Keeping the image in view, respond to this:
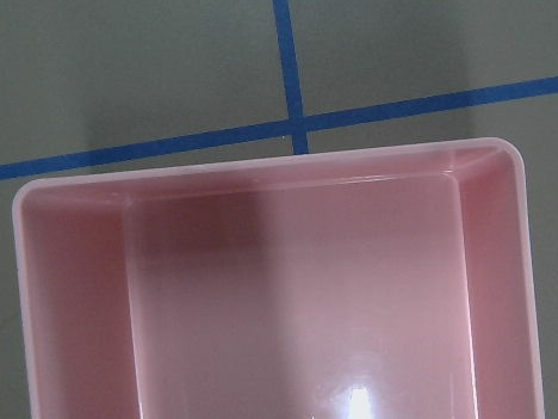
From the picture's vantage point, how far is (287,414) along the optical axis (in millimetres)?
365

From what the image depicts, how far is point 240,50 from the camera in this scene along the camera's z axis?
0.366 metres

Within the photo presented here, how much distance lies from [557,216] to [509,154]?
12.2 cm

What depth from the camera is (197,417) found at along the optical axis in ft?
1.227

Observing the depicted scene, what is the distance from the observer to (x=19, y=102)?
0.389 meters

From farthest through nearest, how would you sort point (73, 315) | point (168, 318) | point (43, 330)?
1. point (168, 318)
2. point (73, 315)
3. point (43, 330)

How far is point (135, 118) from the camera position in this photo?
14.87 inches

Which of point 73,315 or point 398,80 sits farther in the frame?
point 398,80

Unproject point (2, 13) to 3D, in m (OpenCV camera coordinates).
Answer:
(-0.188, -0.134, 0.389)

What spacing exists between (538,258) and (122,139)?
0.932 feet

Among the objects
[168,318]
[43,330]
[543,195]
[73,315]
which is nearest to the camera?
[43,330]

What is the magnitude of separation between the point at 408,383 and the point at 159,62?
268 millimetres

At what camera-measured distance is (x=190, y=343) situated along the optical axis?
0.373 meters

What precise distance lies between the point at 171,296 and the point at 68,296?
0.075 metres

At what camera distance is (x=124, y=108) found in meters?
0.379

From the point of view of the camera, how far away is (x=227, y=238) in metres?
0.367

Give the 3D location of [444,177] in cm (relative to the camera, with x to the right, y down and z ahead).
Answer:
(10.5, -2.1, 34.5)

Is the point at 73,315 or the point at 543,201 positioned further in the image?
the point at 543,201

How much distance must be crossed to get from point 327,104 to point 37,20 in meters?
0.206

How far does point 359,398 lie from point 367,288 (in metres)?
0.072

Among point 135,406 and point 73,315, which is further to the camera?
point 135,406

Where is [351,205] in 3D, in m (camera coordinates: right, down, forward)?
(0.047, -0.002, 0.355)

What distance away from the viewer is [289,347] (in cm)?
36.4
